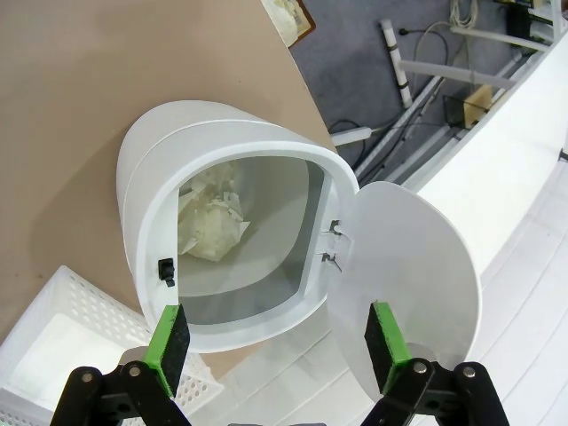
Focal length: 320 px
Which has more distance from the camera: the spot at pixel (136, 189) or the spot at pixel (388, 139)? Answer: The spot at pixel (388, 139) is the more distant one.
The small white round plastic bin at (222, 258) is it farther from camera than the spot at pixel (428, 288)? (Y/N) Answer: Y
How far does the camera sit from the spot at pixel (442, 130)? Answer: 1.870 meters, roughly.
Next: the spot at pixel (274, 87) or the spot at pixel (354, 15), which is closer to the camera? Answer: Should be the spot at pixel (274, 87).
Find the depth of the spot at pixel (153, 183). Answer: Depth: 0.131 meters.
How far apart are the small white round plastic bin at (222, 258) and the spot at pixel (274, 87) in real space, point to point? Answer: Somewhere around 0.160 meters.
